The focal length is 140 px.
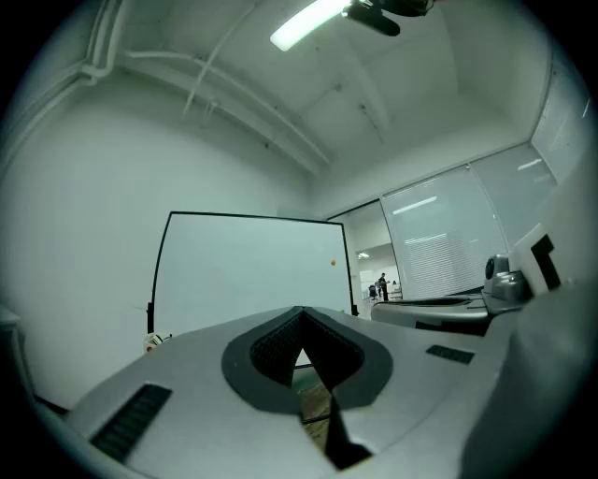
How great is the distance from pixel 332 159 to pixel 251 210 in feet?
6.34

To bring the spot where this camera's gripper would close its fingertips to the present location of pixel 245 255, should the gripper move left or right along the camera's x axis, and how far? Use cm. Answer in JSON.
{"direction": "left", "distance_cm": 31.4}

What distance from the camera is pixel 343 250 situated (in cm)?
92.5

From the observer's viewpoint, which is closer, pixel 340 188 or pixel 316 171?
pixel 340 188

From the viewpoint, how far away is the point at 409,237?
4.720 feet

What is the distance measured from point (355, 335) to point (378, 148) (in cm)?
266.6

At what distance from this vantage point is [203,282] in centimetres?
63.7

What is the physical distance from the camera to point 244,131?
182.6 cm

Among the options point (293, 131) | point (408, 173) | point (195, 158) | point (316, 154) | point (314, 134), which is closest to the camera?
point (195, 158)

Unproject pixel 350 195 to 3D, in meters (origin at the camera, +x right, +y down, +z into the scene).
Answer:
(0.804, -0.692, 2.129)

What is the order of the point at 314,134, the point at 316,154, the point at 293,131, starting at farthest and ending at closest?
the point at 316,154, the point at 314,134, the point at 293,131

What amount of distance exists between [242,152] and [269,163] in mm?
500

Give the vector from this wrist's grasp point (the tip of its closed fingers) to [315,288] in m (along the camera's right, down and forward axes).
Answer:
(0.078, 0.238, 0.675)

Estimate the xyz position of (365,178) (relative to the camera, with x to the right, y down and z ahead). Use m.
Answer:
(1.017, -0.937, 1.986)

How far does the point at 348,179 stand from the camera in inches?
86.98

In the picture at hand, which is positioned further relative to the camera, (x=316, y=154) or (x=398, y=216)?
(x=316, y=154)

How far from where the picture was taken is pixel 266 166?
2.04 m

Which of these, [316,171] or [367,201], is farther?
[316,171]

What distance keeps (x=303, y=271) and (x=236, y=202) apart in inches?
46.51

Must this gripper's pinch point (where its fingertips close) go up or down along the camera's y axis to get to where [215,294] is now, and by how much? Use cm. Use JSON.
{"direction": "down", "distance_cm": 23.6}

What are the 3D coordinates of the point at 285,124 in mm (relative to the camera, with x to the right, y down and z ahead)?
(-231, -1739, 1811)

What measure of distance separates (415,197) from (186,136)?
110.39 inches

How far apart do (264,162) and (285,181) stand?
464mm

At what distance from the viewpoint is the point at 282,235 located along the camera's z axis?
2.789 ft

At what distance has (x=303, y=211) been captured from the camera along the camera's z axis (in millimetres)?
2444

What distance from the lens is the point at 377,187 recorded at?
72.49 inches

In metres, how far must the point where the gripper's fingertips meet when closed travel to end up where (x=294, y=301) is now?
0.69
